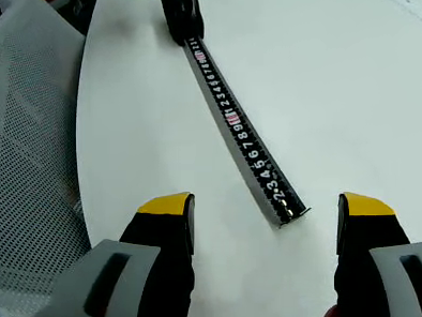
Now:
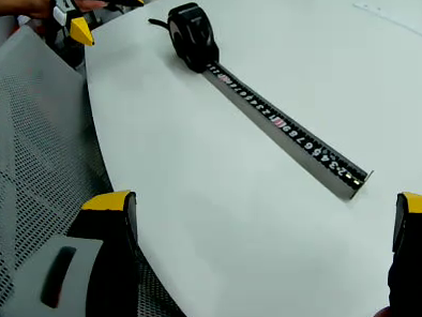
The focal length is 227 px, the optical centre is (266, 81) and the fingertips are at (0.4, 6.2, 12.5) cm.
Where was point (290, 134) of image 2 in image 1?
[239, 135]
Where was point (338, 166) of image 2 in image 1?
[277, 188]
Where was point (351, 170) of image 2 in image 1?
[289, 197]
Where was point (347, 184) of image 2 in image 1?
[277, 213]
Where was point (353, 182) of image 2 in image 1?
[287, 212]
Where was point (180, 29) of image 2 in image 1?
out of view
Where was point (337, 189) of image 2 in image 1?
[269, 212]
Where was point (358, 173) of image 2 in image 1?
[296, 203]
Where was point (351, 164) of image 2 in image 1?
[292, 190]
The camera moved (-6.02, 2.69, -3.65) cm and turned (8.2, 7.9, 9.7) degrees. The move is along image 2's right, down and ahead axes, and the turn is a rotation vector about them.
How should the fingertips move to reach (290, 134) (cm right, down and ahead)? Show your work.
Match in image 1: (239, 135)
Lens distortion: small
With the camera's turn undone = (239, 135) rotated by (-8.2, -7.9, -9.7) degrees = (218, 179)
Shift in x = 218 - 290 = -72 px
Pixels from centre = 218 - 266 = -48 px
Depth = (focal length · move right - pixels from centre · move ahead) / shift = (227 · (-6.02) - (-48) · (-3.65)) / (-72) = (-1366.54 - 175.2) / (-72) = -1541.74 / (-72) = 21.4 cm
Right of the camera ≈ 2.4 cm
Down from the camera ≈ 5.1 cm
Offset = (right, down, depth) - fingertips = (2.4, 5.1, 21.4) - (0.4, 6.2, 12.5) = (2.0, -1.1, 8.9) cm
Between the fingers? no
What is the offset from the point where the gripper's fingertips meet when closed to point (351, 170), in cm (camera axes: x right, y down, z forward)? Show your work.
Match in image 1: (289, 197)
Lens distortion: too large to triangulate
Depth ≈ 17.5 cm
Right of the camera ≈ 7.4 cm
Down from the camera ≈ 7.6 cm
Offset = (right, down, depth) - fingertips = (7.4, 7.6, 17.5) - (0.4, 6.2, 12.5) = (7.0, 1.4, 5.0) cm
Between the fingers? no
